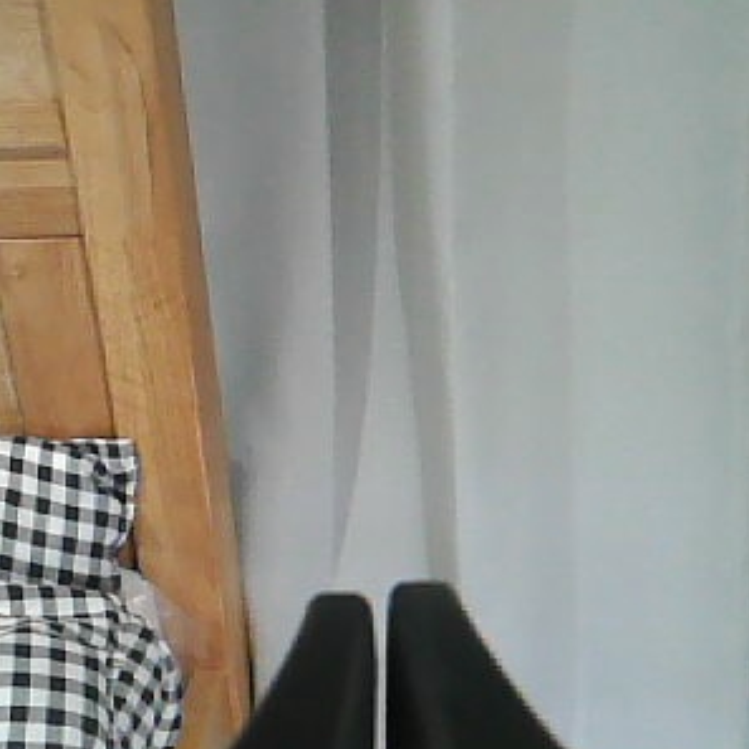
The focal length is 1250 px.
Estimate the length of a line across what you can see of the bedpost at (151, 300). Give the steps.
Actual size ≈ 7.2 cm
Edge pixels: (96, 307), (206, 294)
Apparent size = sqrt((206 - 96)^2 + (307 - 294)^2) = 111 px
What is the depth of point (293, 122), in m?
0.892
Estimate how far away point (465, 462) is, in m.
0.891
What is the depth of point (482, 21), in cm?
79.6
